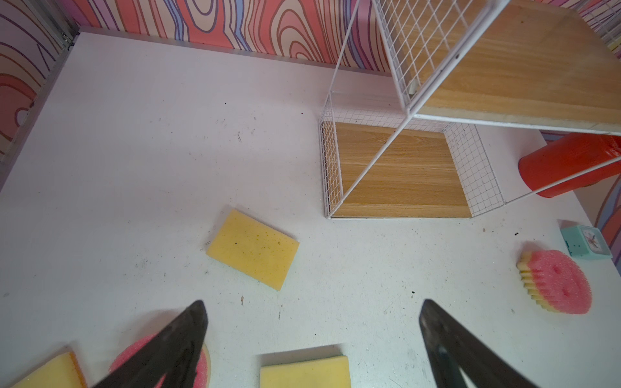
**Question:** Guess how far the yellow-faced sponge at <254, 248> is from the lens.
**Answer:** 31.4 cm

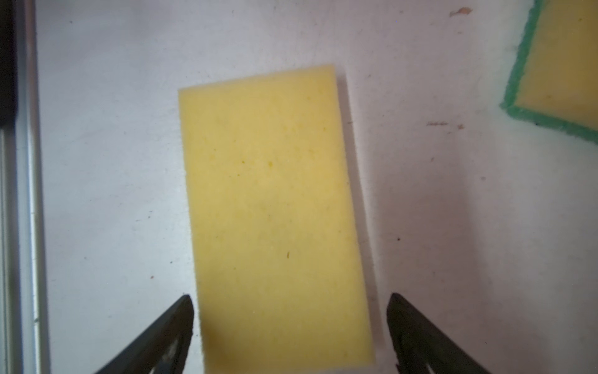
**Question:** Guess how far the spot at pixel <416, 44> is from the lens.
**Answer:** 10.9 cm

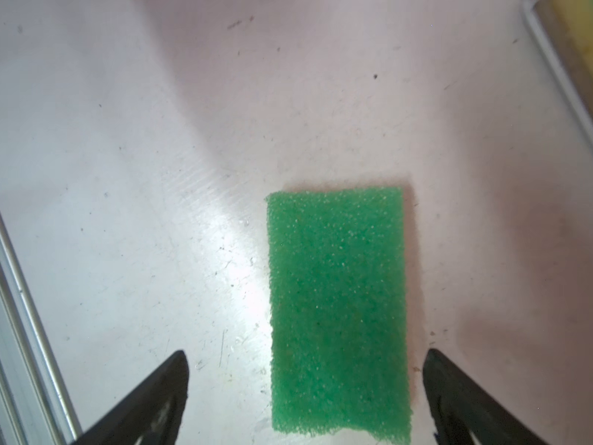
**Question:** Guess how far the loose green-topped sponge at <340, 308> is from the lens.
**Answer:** 13.9 cm

